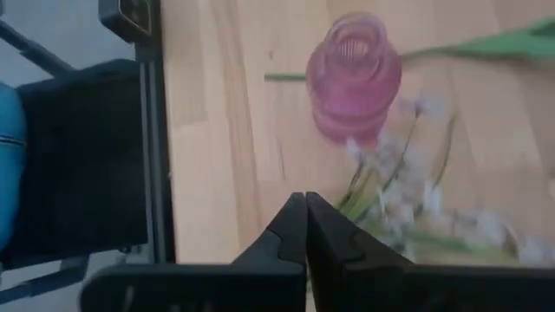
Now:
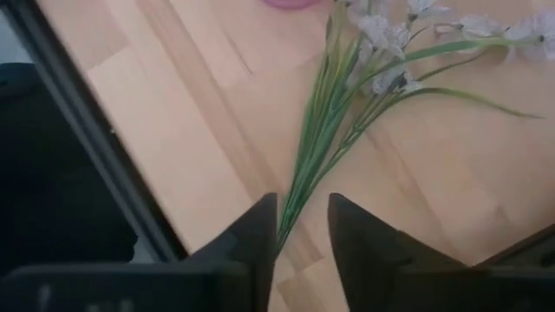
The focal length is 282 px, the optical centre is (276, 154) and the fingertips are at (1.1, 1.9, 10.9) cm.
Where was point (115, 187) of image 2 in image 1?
[151, 222]
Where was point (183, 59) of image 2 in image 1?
[239, 147]
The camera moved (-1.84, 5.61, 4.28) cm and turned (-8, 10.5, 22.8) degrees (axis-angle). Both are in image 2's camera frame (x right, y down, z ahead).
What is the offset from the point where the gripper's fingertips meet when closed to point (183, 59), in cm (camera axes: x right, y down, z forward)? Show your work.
In image 1: (239, 147)
Lens distortion: small
Corrected for the turn = (239, 147) rotated by (8, -10.5, -22.8) degrees = (177, 133)
Shift in y = 133 - 59 = 74 px
Pixels from centre = 133 - 154 = -21 px
Depth = (focal length × move down - pixels from centre × move ahead) / shift = (282 × 5.61 - (-21) × 4.28) / 74 = (1582.02 - (-89.88)) / 74 = 1671.9 / 74 = 22.6 cm
Right of the camera = (x - centre x) × depth / focal length = (183 - 276) × 22.6 / 282 = -7.5 cm
Down from the camera = (y - centre y) × depth / focal length = (59 - 154) × 22.6 / 282 = -7.6 cm
From the fingertips = (right, down, depth) - fingertips = (-7.5, -7.6, 22.6) - (1.1, 1.9, 10.9) = (-8.6, -9.5, 11.7) cm
Between the fingers? no
